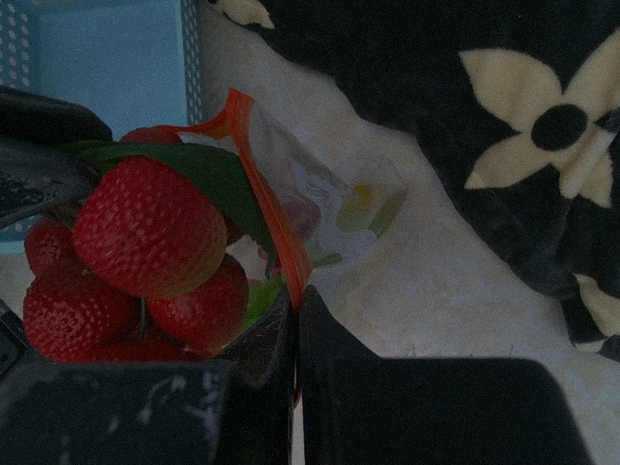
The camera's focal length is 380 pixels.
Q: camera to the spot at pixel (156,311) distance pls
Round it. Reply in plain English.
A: The camera is 12 cm from the spot at pixel (156,311).
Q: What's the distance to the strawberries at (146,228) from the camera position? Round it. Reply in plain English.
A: Roughly 9 cm from the viewpoint.
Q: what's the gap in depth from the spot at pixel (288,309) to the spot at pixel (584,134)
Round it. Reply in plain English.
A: I'd say 14 cm.
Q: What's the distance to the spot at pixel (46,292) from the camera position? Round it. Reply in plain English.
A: About 12 cm.
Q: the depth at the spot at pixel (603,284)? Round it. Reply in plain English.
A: Roughly 30 cm from the viewpoint.
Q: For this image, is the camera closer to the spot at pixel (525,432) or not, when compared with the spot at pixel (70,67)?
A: yes
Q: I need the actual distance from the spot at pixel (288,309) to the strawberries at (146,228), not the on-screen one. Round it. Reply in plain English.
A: Roughly 4 cm.
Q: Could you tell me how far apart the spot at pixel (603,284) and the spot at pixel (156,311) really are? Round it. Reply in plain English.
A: Just about 34 cm.
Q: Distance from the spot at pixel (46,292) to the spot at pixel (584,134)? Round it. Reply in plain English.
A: It comes to 31 cm.
